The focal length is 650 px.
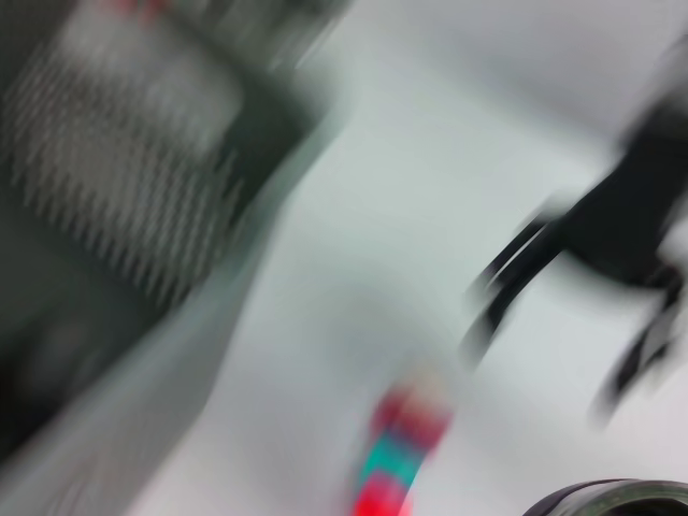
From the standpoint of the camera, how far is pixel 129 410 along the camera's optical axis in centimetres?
24.3

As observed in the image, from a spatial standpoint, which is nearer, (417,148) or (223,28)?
(223,28)

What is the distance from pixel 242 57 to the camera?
317 millimetres

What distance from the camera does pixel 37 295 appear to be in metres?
0.42

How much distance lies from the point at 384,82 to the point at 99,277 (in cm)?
42.1

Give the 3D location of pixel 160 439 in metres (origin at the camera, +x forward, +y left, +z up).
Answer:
(0.308, 0.082, -0.082)

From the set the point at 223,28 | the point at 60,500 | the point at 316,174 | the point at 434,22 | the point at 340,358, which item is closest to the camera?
the point at 60,500

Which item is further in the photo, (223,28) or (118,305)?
(118,305)

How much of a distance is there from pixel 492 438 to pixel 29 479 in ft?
1.12

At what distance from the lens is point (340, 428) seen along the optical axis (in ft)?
1.43

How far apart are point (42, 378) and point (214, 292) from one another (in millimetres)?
181

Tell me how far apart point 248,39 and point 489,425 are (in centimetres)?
31.6

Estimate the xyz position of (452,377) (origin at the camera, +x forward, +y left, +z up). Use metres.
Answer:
(0.494, -0.087, -0.087)

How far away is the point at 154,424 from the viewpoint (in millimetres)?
283

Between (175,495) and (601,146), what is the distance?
2.143 feet

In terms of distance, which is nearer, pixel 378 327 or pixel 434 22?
pixel 378 327

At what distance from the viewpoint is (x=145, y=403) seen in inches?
10.11

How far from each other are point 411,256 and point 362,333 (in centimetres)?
10.4

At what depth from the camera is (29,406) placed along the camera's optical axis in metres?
0.37

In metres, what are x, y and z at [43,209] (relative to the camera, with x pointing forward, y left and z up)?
(0.440, 0.195, 0.036)

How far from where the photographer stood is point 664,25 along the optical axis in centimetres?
70.6

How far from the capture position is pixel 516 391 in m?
0.50

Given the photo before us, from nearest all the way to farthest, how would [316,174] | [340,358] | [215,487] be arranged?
[215,487] → [340,358] → [316,174]
